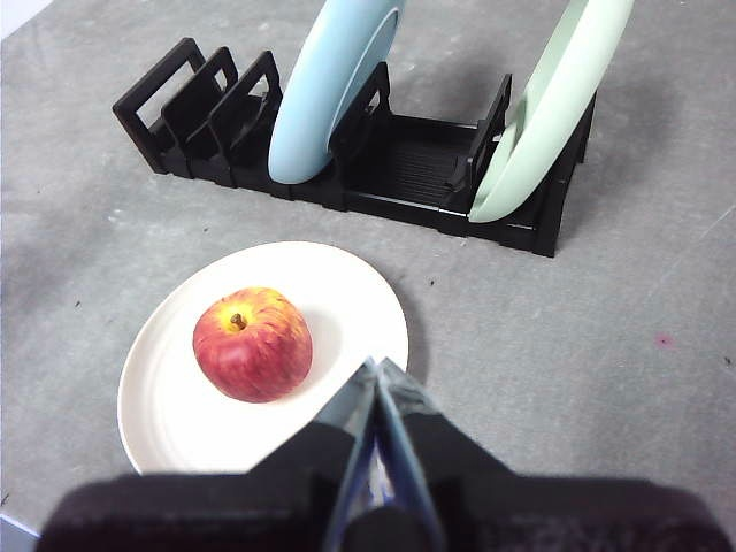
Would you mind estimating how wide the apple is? Roughly 6.8 cm
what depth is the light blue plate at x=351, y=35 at Roughly 32.5 cm
